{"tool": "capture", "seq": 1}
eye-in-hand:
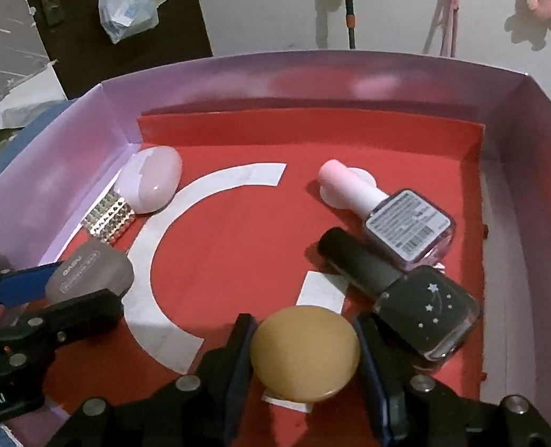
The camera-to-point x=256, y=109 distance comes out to 21.0 centimeters.
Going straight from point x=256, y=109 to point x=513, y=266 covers 18.1 centimeters.
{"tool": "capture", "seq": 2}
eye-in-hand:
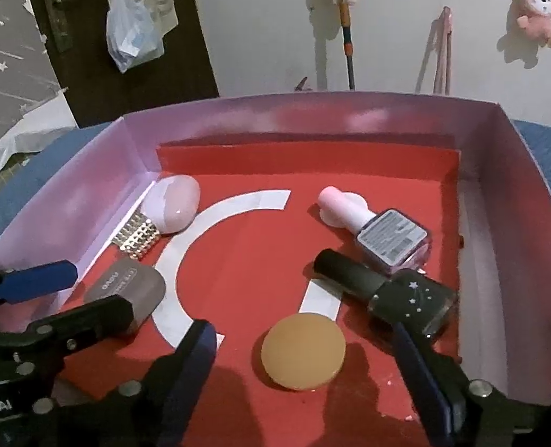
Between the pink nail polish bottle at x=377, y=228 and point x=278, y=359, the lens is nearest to point x=278, y=359.
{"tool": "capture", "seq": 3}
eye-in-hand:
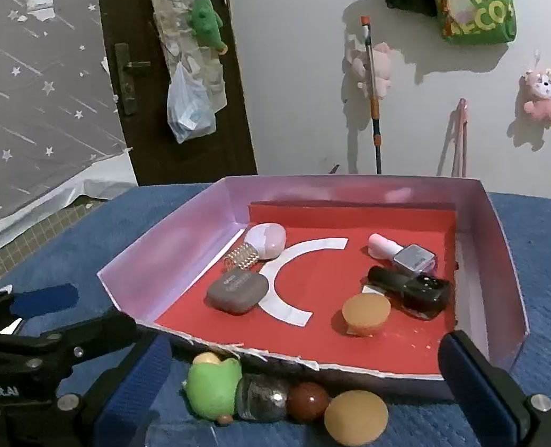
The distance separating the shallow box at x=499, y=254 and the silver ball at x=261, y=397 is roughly 19.9 centimeters.
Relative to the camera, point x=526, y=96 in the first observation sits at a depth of 12.9 centimeters.
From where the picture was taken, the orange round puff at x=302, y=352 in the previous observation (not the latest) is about 13.3 centimeters away.
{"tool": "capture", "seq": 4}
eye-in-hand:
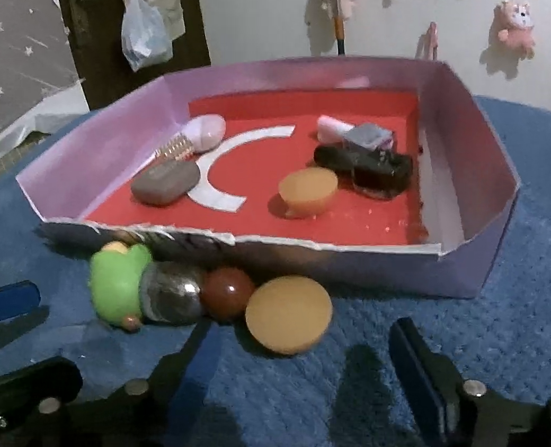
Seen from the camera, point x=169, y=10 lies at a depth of 108.4 centimeters.
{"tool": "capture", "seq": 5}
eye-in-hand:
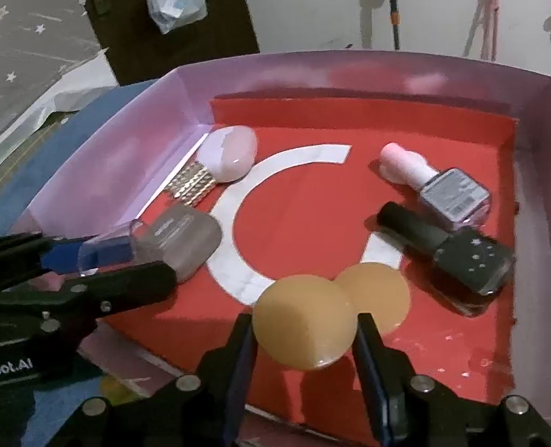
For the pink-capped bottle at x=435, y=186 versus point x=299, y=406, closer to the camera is point x=299, y=406.
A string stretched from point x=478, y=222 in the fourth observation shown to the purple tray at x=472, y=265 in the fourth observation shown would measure 3.5 centimeters.
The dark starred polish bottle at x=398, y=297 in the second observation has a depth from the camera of 13.8 centimeters.
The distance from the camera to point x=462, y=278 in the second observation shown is 15.7 centimeters.
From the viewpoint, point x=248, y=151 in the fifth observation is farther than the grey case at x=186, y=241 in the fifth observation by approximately 4.7 centimeters.
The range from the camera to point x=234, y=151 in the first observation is 22.7 centimeters.
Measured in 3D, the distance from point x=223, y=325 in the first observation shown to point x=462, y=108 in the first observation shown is 17.7 centimeters.
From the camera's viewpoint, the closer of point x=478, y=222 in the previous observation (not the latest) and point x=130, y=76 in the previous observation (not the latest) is point x=478, y=222 in the previous observation (not the latest).
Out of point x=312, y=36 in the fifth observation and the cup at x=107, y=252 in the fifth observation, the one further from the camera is point x=312, y=36 in the fifth observation.
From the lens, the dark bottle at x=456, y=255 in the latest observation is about 13.1 centimeters away.
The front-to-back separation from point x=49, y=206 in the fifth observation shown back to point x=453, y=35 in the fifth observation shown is 79.3 centimeters.
